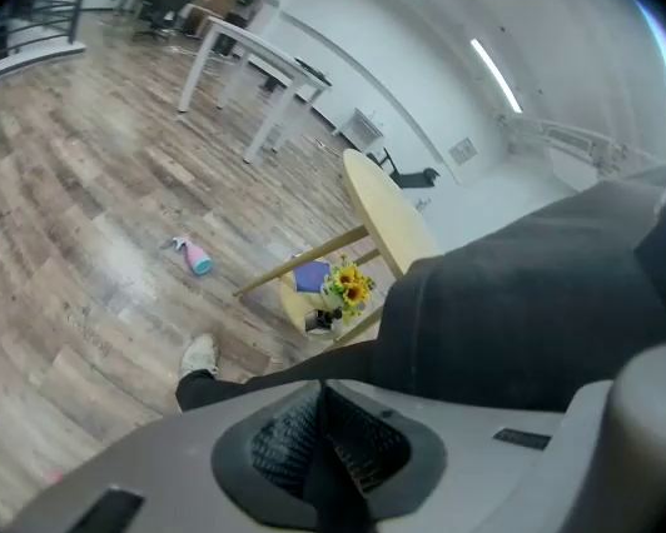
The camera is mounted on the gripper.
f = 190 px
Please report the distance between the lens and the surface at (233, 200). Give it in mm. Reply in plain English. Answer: From the viewpoint of this photo, the surface at (233, 200) is 1167 mm away.
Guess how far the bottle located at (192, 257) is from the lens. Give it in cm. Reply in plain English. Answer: From where the picture was taken, the bottle located at (192, 257) is about 78.9 cm away.
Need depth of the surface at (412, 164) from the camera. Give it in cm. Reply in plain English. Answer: Seen from the camera, the surface at (412, 164) lies at a depth of 462.8 cm.
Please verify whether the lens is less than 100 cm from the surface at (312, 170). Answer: Nope
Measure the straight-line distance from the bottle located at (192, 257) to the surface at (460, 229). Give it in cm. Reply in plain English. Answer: Straight-line distance, the bottle located at (192, 257) to the surface at (460, 229): 477.2 cm.
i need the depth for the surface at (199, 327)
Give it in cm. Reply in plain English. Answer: The surface at (199, 327) is at a depth of 71.4 cm.
